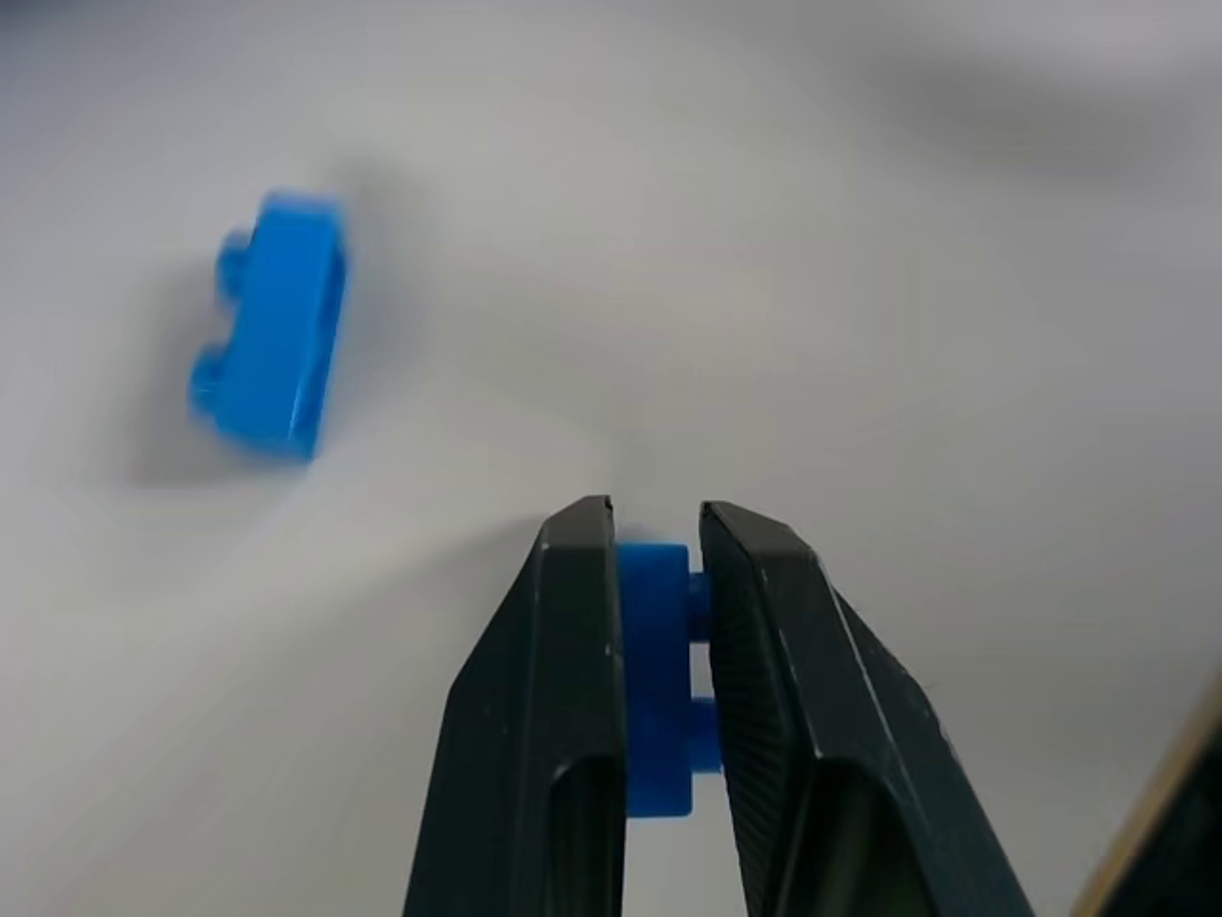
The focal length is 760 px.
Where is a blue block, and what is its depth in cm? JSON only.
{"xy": [661, 673], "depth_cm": 8.8}
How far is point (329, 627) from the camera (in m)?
0.10
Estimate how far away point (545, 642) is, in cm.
6.7
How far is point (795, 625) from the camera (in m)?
0.07
